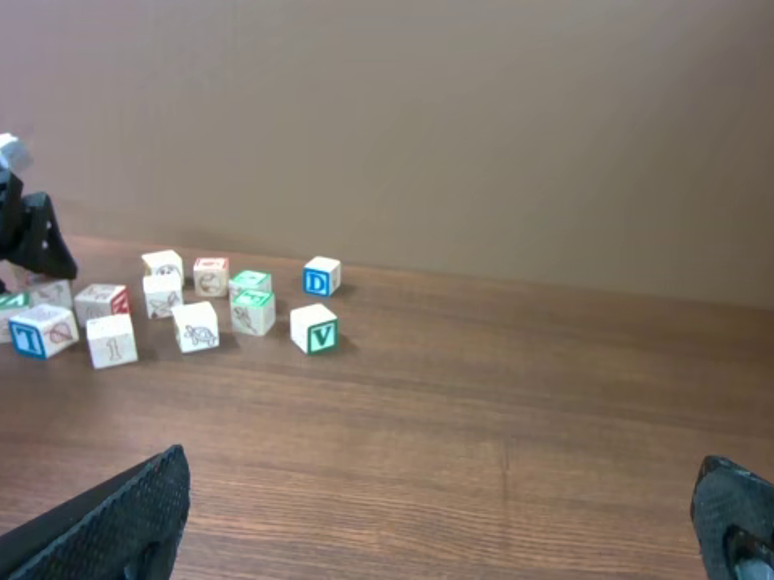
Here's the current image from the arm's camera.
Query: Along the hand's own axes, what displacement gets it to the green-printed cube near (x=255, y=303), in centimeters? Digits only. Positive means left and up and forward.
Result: 16.4, -12.9, 33.3
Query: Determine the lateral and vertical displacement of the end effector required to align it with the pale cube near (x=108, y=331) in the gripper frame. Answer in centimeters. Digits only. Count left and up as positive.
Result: 25.6, -12.3
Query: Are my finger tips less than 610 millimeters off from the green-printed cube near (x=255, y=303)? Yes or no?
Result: Yes.
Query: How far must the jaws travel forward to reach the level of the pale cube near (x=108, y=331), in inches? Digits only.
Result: 10.7
